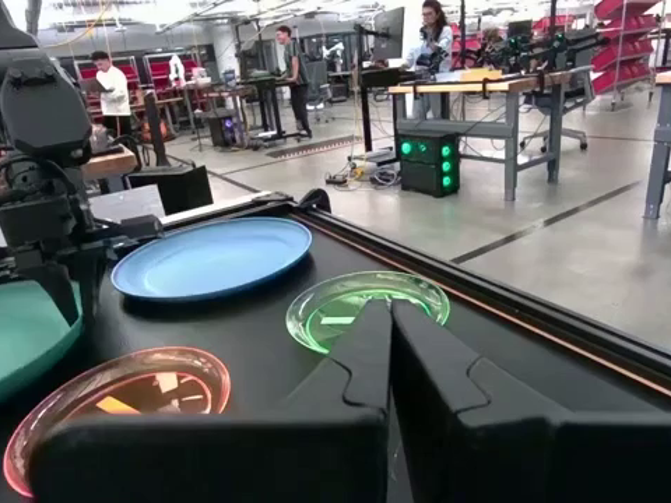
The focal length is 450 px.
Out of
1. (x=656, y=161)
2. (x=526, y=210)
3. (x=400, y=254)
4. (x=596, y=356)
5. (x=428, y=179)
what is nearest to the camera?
(x=596, y=356)

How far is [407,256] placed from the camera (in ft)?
1.79

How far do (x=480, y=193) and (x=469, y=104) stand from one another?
1.14 m

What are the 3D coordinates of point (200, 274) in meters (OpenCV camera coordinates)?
(-0.171, 0.029, 0.578)

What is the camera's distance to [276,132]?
5.83m

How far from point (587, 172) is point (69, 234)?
404.5 cm

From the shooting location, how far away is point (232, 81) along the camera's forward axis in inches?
217.34

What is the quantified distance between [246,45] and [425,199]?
3.28 meters

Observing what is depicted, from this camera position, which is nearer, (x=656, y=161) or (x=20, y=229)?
(x=20, y=229)

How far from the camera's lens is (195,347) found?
0.43 metres

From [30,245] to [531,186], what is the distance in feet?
11.92

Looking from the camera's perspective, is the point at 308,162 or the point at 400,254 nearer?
the point at 400,254

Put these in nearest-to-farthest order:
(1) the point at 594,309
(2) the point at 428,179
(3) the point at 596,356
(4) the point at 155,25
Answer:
(3) the point at 596,356 → (1) the point at 594,309 → (2) the point at 428,179 → (4) the point at 155,25

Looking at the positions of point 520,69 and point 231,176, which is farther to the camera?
point 231,176

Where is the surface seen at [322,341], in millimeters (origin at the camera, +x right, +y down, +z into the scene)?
(-12, 82, 412)

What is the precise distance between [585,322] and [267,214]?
55.4 centimetres

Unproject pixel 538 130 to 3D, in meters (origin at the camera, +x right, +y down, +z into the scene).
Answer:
(1.667, -0.990, 3.681)

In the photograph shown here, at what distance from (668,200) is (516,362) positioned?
3349 millimetres

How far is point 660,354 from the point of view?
331 millimetres

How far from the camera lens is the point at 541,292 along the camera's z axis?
6.834ft

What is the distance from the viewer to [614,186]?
3.33 metres

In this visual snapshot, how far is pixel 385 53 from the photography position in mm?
4010

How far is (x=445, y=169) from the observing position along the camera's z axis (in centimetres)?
354.3
